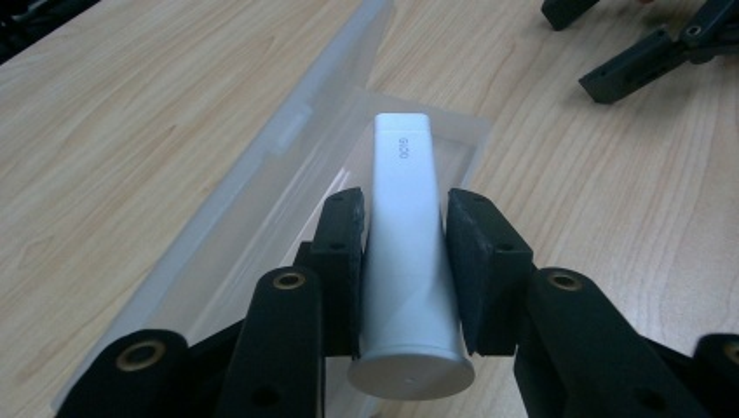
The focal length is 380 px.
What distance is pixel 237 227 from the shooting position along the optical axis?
123 millimetres

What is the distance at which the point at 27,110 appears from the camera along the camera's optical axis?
27.1 cm

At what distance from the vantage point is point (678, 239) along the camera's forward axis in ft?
0.544

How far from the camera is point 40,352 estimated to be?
175mm

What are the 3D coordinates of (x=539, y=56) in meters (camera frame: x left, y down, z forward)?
(-0.106, -0.096, 0.235)

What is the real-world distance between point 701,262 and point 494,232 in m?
0.141

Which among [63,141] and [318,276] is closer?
[318,276]

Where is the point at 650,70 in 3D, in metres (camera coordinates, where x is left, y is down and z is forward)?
(-0.136, -0.067, 0.181)

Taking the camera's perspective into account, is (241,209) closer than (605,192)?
Yes

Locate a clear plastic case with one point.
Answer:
[262,201]

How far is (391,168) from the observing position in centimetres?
12.4

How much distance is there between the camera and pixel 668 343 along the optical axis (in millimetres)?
146

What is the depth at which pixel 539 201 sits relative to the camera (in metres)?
0.184

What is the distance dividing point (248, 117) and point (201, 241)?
0.164 m

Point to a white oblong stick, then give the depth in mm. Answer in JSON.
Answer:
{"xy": [401, 164], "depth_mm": 125}

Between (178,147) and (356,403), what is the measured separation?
0.183 metres

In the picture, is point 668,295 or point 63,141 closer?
point 668,295

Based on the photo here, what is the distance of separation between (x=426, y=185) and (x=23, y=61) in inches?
14.64

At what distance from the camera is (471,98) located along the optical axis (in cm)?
22.4
